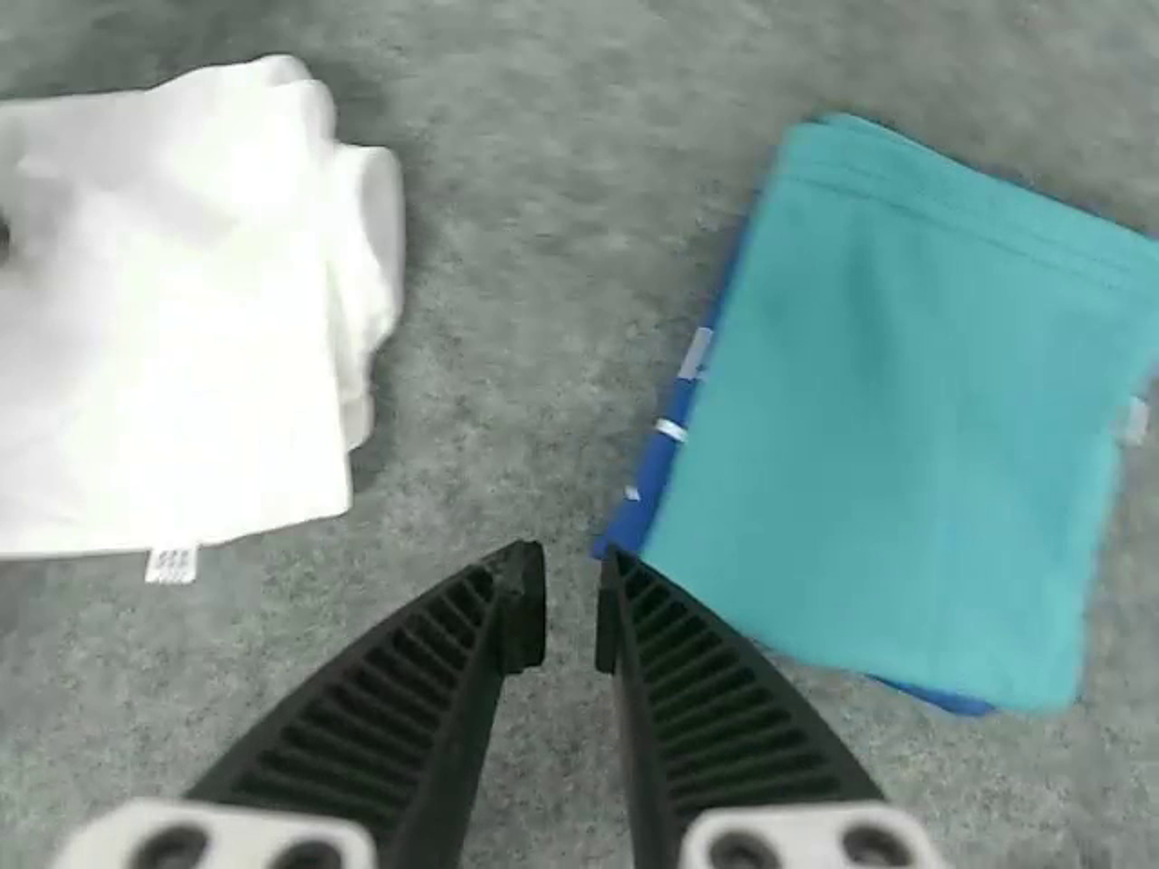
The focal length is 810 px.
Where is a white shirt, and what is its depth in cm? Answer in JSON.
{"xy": [163, 361], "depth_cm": 27.3}
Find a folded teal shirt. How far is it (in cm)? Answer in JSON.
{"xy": [926, 435], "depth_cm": 26.4}
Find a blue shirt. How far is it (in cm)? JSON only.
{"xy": [647, 482], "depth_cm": 27.9}
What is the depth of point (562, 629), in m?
0.293
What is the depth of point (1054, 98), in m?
0.314
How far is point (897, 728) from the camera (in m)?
0.312
